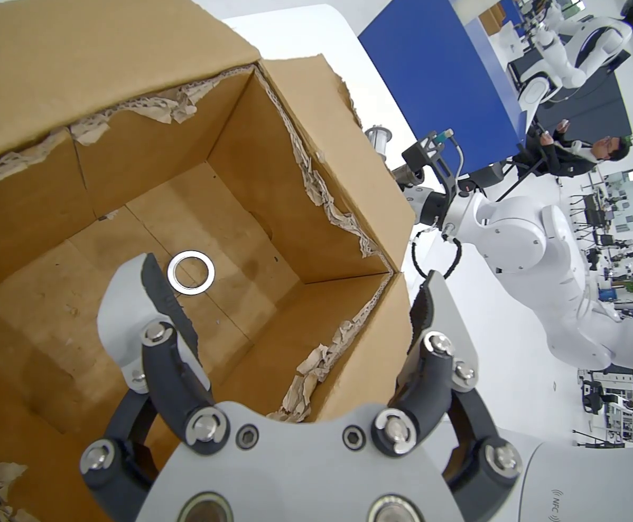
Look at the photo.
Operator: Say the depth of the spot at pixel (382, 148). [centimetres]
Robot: 51.2 cm
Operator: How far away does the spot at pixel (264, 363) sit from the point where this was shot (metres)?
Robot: 0.259 m
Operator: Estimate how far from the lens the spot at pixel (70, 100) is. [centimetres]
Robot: 11.5 cm
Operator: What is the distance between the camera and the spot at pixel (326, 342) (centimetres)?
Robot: 22.2 cm
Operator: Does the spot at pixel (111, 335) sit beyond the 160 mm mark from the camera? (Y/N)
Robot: N
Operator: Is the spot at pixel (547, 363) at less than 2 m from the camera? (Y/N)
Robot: N
